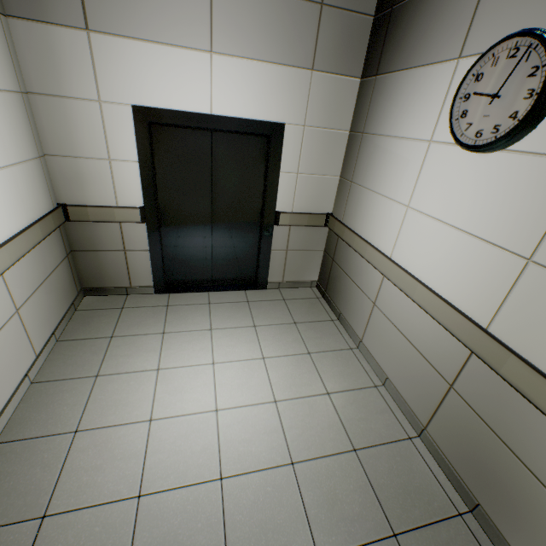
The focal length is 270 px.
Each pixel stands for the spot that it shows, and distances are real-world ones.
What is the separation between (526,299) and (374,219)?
1484mm

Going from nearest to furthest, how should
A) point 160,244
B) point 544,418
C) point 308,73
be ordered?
1. point 544,418
2. point 308,73
3. point 160,244

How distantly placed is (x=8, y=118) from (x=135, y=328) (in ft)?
6.77

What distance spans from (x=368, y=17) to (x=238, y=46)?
132 centimetres

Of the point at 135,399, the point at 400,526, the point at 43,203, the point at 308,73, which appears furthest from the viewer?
the point at 308,73

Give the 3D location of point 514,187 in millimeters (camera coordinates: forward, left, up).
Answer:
(1519, -1345, 477)

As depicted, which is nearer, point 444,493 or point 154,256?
point 444,493

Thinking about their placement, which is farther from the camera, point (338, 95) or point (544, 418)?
point (338, 95)

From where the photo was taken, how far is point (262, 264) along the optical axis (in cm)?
371

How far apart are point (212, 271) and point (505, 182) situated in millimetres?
3114

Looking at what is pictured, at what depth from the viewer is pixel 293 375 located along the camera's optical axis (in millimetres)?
2635

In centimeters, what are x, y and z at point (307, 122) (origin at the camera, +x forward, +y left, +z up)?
(300, -38, 165)

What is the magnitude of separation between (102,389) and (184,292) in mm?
1545

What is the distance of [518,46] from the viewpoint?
1.43 metres

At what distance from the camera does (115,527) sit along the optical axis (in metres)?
1.56

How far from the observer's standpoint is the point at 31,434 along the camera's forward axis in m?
1.94

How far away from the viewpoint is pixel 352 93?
2.96 metres

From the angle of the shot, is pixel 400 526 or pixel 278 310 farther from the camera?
pixel 278 310

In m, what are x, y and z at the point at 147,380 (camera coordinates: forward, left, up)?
(2.42, 1.12, -0.95)

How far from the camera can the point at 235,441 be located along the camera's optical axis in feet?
6.70

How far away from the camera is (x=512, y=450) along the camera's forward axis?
5.14ft

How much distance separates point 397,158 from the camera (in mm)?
2408

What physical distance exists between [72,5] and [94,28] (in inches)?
7.1
